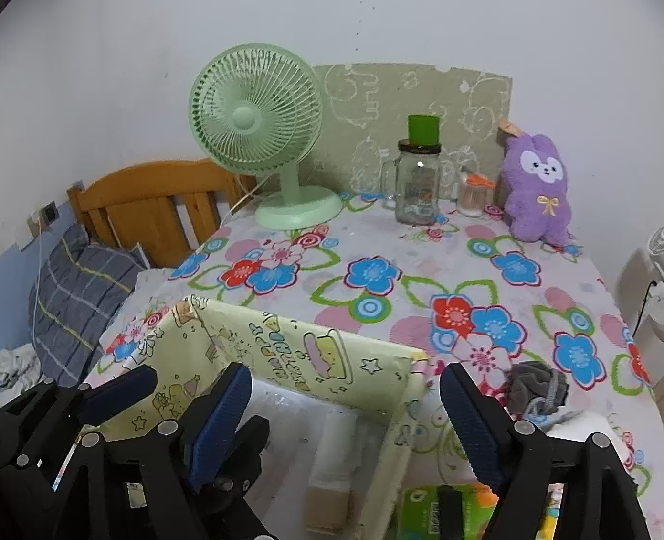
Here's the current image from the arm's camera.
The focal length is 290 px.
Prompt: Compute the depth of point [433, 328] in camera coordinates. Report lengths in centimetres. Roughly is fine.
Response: About 30 cm from the camera.

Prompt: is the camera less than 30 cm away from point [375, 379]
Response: Yes

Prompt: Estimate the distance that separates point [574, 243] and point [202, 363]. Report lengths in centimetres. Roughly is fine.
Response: The distance is about 62 cm.

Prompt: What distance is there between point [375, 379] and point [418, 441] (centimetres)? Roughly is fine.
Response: Estimated: 8 cm.

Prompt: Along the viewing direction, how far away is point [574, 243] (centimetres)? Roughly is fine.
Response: Around 42 cm.

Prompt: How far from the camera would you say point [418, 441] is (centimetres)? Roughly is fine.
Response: Point [418, 441] sits about 20 cm away.

